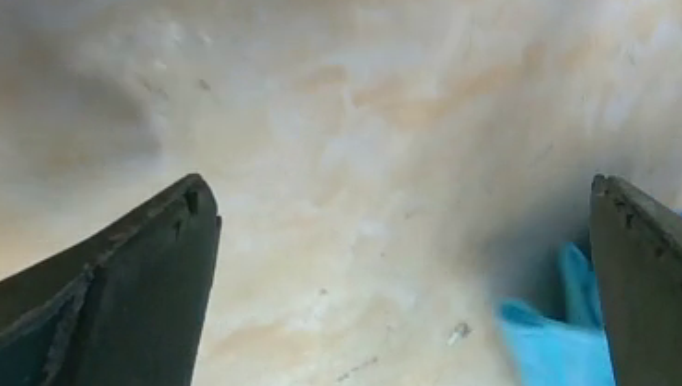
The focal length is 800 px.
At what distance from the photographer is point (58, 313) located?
8.9cm

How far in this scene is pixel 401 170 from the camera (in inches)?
7.98

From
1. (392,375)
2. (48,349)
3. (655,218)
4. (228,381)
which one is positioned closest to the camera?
(48,349)

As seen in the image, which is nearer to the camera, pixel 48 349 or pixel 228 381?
pixel 48 349

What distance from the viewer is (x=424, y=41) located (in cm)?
18.2

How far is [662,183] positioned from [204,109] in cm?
18.7

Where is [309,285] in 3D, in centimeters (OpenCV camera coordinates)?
(-0.8, 2.3, 20.7)

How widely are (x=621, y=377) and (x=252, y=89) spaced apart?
89 mm

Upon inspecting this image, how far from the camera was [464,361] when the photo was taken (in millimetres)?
270

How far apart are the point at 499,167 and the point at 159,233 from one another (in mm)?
127

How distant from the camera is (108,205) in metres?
0.162

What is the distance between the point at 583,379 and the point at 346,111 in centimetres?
12.8

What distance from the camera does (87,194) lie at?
15.9 centimetres

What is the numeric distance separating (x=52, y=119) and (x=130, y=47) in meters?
0.019

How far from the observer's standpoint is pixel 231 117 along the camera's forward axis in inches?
6.55

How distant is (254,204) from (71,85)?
2.06 inches

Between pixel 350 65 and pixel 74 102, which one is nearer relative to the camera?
pixel 74 102

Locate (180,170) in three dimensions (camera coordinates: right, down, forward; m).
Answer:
(-0.033, -0.005, 0.167)

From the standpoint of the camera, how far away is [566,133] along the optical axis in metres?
0.232

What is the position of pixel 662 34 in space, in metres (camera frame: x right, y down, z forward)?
(0.098, -0.048, 0.233)

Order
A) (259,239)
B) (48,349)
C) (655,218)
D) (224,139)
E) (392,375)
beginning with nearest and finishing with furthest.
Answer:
1. (48,349)
2. (655,218)
3. (224,139)
4. (259,239)
5. (392,375)

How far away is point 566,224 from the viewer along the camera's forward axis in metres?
0.259
